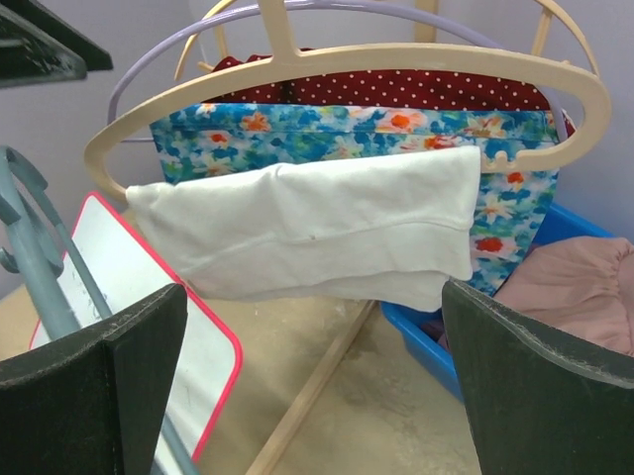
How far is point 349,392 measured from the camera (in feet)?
1.963

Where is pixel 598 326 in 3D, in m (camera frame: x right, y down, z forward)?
(0.296, 0.093, 0.445)

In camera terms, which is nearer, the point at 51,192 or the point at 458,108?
the point at 458,108

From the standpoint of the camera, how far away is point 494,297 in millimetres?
497

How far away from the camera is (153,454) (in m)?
0.118

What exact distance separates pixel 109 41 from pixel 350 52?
0.713 metres

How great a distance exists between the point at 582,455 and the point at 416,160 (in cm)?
28.9

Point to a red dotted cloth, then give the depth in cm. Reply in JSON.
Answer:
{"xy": [406, 89], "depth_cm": 40.7}

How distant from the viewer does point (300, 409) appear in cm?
58.3

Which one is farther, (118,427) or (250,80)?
(250,80)

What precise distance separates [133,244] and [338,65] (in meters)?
0.384

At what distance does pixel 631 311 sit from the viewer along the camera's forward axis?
0.443 m

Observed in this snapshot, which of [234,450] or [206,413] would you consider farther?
[234,450]

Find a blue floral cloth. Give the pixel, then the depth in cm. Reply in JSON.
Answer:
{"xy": [336, 134], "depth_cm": 37.0}

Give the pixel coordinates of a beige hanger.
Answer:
(445, 59)

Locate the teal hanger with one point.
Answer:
[34,248]

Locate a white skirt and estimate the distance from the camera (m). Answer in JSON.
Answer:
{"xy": [316, 228], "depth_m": 0.376}

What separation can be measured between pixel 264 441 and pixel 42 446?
555 mm

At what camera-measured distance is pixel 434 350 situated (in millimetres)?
491

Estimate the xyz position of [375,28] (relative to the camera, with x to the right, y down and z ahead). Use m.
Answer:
(0.088, -0.314, 0.646)

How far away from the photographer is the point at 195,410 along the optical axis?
0.425 m

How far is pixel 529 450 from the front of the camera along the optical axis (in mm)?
88
